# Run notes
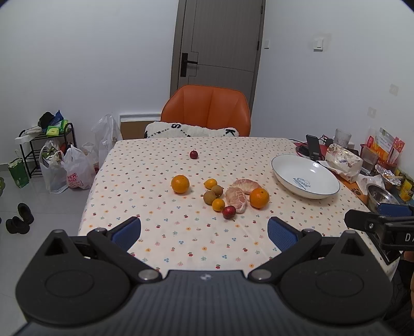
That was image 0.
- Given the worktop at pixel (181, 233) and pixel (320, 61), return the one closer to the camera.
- the worktop at pixel (181, 233)
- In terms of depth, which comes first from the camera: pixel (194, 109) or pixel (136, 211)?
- pixel (136, 211)
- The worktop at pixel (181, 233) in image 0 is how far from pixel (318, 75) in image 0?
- about 52.7 inches
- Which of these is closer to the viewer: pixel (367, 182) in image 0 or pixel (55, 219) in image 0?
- pixel (367, 182) in image 0
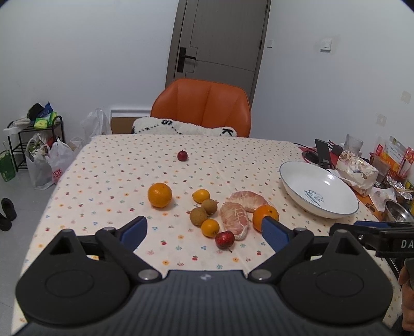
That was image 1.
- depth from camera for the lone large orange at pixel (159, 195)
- about 10.9 inches
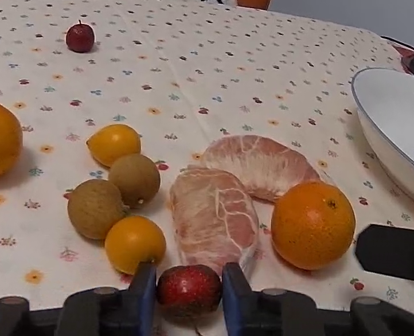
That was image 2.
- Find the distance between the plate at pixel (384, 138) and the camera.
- about 9.9 inches
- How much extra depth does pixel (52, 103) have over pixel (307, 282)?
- about 2.6 inches
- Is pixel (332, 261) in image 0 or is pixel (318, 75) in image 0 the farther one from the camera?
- pixel (318, 75) in image 0
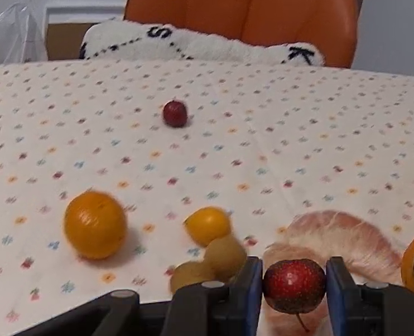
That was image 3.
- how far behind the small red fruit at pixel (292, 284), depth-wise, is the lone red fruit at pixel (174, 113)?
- about 9.1 inches
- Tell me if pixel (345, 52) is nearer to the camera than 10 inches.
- no
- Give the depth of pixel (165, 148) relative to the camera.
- about 13.6 inches
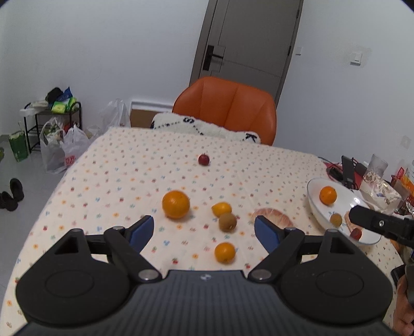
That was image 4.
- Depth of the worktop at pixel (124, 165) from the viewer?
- about 13.4 inches
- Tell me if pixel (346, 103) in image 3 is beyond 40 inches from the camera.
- no
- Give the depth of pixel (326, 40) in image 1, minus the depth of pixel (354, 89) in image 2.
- 21.5 inches
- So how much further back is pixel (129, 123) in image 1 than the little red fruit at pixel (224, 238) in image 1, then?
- about 52.0 inches
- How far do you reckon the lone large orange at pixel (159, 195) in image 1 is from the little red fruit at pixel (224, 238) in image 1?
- about 4.5 inches
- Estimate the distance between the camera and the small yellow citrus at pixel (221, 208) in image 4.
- about 10.7 inches
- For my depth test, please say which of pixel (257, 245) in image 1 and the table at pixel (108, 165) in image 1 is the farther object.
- the table at pixel (108, 165) in image 1
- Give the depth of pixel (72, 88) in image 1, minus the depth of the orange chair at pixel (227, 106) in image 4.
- 17.5 inches
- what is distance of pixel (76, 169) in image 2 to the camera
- about 8.6 inches
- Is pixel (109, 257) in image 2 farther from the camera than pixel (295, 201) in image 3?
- no
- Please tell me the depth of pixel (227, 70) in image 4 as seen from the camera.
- about 59.5 inches
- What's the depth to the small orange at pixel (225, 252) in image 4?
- about 8.2 inches
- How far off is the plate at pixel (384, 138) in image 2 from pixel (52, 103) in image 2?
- about 8.4 inches
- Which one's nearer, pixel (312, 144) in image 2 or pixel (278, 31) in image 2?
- pixel (312, 144) in image 2
